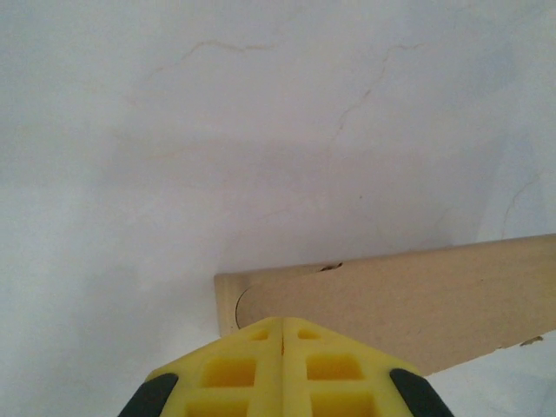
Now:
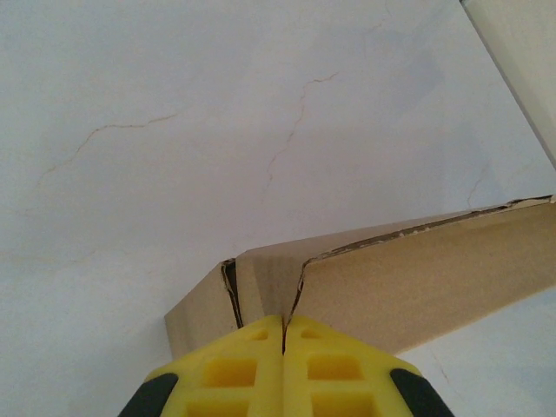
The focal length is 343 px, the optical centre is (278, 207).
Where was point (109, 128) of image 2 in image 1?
[213, 44]
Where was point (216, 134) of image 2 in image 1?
[302, 74]
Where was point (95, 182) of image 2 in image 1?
[193, 89]
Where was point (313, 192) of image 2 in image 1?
[375, 150]
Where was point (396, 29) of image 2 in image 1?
[490, 12]
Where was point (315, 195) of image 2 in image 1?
[377, 154]
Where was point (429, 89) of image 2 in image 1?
[505, 82]
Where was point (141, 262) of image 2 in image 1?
[220, 170]
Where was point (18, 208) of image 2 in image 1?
[130, 96]
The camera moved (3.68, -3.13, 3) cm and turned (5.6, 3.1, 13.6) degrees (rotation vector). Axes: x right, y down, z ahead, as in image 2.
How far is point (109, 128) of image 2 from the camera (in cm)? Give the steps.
In image 1: (213, 44)
Lens distortion: small
With the camera's turn undone = (213, 44) rotated by (-5.6, -3.1, -13.6) degrees = (165, 102)
Disparity in x = 165 - 109 = 56 px
Pixels from centre = 165 - 278 = -113 px
Depth = (focal length * move right - pixels from centre * move ahead) / disparity = (343 * 3.68 - (-113) * 3) / 56 = (1262.24 - (-339)) / 56 = 1601.24 / 56 = 28.6 cm
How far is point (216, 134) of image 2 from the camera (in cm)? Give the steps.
In image 1: (302, 74)
Lens distortion: small
With the camera's turn undone = (302, 74) rotated by (-5.6, -3.1, -13.6) degrees = (256, 111)
Disparity in x = 256 - 216 = 40 px
Pixels from centre = 256 - 278 = -22 px
Depth = (focal length * move right - pixels from centre * move ahead) / disparity = (343 * 3.68 - (-22) * 3) / 40 = (1262.24 - (-66)) / 40 = 1328.24 / 40 = 33.2 cm
